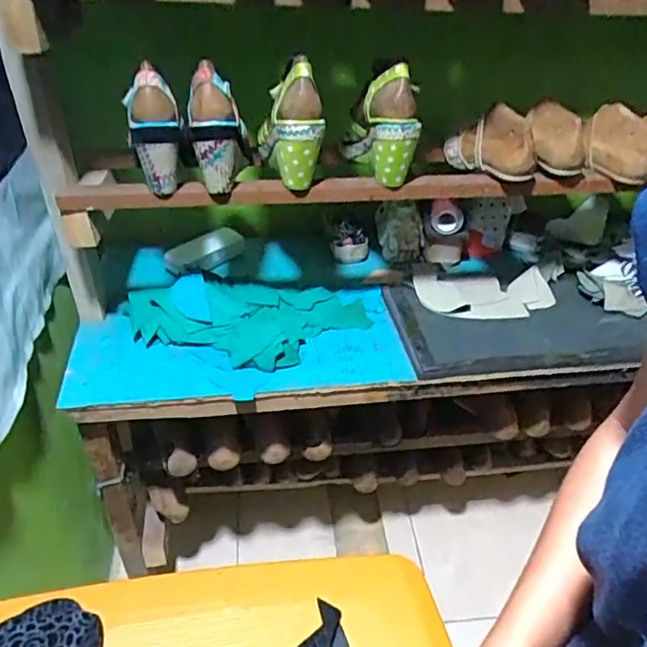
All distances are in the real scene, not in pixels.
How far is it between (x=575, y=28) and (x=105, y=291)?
2.530 feet

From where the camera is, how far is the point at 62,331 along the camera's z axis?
3.050ft

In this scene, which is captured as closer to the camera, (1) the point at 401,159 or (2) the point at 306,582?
(2) the point at 306,582

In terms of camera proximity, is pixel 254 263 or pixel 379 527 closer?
pixel 254 263

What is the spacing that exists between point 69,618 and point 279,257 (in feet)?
2.345

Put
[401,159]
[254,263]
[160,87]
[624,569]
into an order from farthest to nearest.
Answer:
[254,263]
[401,159]
[160,87]
[624,569]

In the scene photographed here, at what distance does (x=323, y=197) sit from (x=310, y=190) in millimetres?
20

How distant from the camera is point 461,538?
1.369 m

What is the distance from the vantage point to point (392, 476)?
3.928 ft

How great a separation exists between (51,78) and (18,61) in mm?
51

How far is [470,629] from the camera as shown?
3.848 feet

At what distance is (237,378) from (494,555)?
2.770 ft

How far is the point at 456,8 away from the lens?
0.719m

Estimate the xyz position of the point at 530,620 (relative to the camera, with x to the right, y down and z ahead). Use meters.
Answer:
(0.126, 0.180, 0.360)

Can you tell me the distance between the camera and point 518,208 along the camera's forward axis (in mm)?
1121

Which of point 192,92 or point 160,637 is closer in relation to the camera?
point 160,637

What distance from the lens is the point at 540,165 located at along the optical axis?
2.762 ft

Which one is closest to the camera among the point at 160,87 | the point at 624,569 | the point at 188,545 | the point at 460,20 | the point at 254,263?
the point at 624,569

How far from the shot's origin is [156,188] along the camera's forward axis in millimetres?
731

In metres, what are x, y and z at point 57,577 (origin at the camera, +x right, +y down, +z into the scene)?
(-0.484, 0.464, 1.082)

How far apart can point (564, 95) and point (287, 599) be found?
0.785m

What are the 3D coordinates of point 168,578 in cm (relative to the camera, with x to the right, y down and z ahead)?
(-13.3, 21.9, 50.9)

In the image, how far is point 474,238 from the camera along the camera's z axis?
44.36 inches
